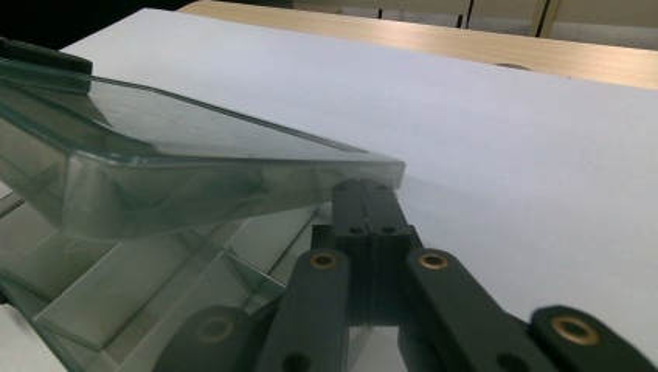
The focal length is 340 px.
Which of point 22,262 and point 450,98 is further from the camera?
point 450,98

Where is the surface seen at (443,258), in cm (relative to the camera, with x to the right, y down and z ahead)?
(2.4, 1.5, 7.2)

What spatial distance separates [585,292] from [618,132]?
0.405 feet

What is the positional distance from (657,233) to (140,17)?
0.64 metres

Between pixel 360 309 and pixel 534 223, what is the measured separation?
0.460 ft

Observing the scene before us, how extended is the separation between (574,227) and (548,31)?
132.1 centimetres

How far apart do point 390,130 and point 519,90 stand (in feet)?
0.35

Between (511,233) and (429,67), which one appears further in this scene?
(429,67)

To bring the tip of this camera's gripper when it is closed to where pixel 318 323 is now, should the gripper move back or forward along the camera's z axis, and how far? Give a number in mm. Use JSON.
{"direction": "back", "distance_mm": 58}

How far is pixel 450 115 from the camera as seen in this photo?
0.25m

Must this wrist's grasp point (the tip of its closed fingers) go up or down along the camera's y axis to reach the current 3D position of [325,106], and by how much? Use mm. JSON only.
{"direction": "up", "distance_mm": 72}

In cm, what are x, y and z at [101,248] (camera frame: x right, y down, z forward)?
(-13.2, 3.7, 19.5)

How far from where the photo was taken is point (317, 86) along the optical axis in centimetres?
30.2

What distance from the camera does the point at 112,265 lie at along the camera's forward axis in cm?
15.5

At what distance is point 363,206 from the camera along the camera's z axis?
0.10 metres

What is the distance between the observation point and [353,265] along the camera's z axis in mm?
81

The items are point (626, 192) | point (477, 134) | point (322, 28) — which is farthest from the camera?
point (322, 28)

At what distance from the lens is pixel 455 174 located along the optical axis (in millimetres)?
210

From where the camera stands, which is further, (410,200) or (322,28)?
(322,28)

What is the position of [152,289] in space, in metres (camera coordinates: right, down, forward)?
(-0.093, 0.055, 0.177)

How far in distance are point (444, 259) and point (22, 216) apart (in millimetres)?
214

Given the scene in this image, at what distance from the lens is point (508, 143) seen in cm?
22.1

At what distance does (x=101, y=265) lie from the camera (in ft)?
0.49

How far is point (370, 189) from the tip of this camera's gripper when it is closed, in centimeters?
0.9

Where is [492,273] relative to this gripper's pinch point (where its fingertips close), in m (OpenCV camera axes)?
(0.071, 0.037, 0.052)

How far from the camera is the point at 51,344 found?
137 millimetres

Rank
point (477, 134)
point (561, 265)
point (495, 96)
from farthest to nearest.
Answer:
1. point (495, 96)
2. point (477, 134)
3. point (561, 265)
